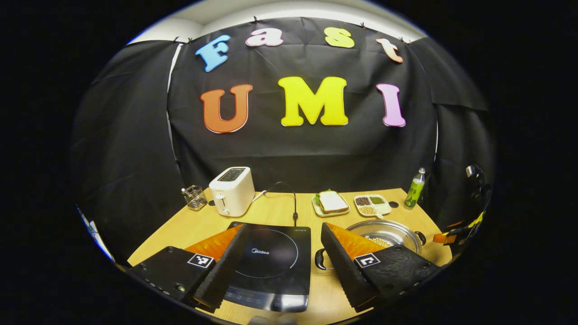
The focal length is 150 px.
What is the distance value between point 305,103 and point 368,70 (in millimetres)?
442

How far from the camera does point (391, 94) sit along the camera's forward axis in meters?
0.537

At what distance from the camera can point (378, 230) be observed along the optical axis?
1.117ft

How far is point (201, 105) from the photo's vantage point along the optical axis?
63.4 centimetres

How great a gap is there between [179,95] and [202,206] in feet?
2.504

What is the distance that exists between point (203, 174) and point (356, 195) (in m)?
0.849

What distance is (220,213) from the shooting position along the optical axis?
19.37 inches

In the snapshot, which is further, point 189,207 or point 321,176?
point 321,176

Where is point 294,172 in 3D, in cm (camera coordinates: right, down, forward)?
(3.1, 4.0, 73.4)

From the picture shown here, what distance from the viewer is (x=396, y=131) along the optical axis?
60.5 centimetres

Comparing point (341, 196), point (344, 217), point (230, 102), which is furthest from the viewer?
point (230, 102)

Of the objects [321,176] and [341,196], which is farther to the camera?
[321,176]

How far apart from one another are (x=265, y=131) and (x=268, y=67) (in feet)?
1.286

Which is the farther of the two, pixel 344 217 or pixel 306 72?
pixel 306 72

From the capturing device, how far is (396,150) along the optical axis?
63.7 centimetres

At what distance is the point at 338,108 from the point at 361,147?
0.827 ft

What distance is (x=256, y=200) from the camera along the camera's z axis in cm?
62.6

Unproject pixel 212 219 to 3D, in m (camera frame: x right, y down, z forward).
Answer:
(-0.297, 0.241, 0.478)

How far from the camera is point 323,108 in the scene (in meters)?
0.629

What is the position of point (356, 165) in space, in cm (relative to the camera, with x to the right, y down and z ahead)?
(35.8, 0.1, 69.7)

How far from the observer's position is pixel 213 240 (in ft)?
0.323

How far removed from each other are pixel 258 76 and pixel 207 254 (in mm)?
779

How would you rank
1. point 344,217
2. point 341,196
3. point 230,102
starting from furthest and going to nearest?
1. point 230,102
2. point 341,196
3. point 344,217
